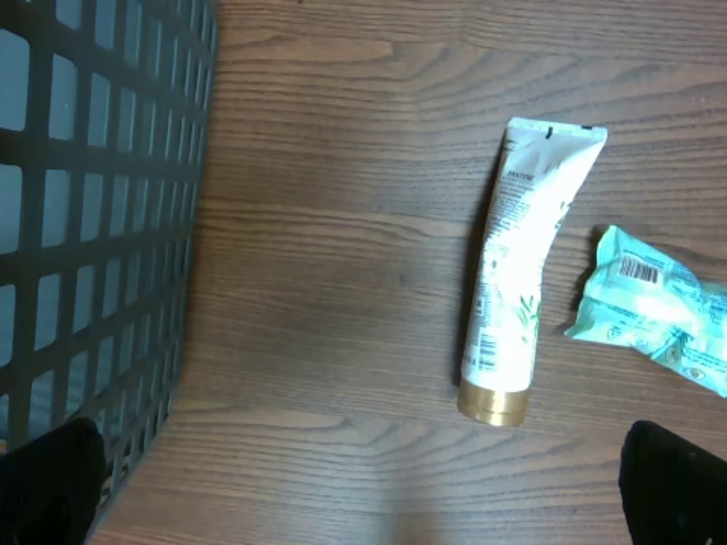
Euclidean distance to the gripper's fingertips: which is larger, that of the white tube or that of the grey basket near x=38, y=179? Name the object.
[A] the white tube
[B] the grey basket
[A] the white tube
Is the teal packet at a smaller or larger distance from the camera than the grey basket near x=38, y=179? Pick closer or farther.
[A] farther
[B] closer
[A] farther
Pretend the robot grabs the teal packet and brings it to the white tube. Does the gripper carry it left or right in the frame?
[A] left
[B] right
[A] left
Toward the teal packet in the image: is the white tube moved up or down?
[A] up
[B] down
[B] down
